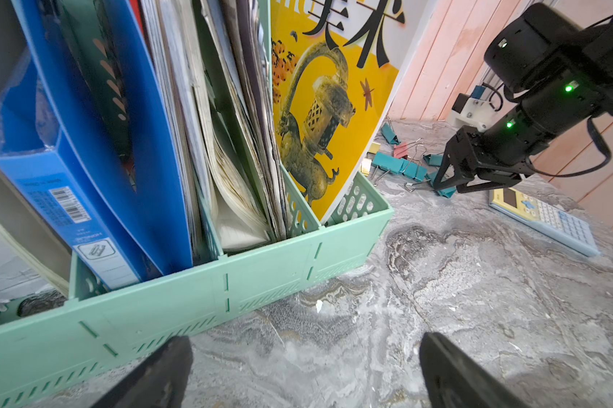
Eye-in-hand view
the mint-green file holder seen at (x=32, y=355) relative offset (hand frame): 15 cm to the left; 4 cm down; 2 cm forward
